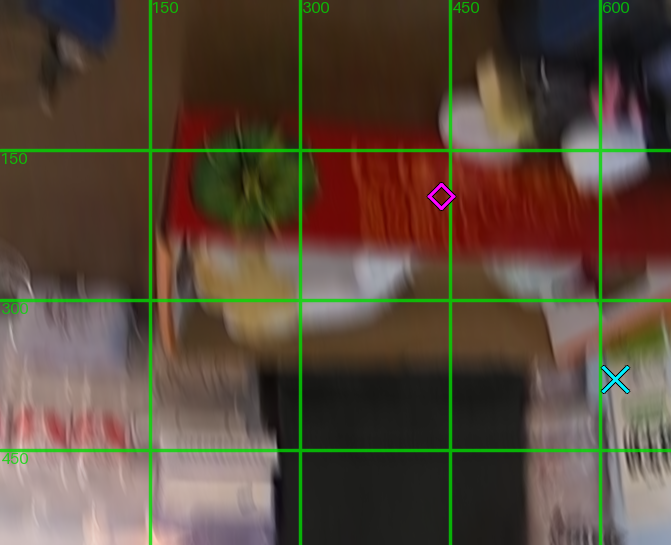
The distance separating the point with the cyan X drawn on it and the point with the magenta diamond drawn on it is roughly 46.2 centimetres.
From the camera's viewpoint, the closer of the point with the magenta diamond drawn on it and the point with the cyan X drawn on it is the point with the magenta diamond drawn on it.
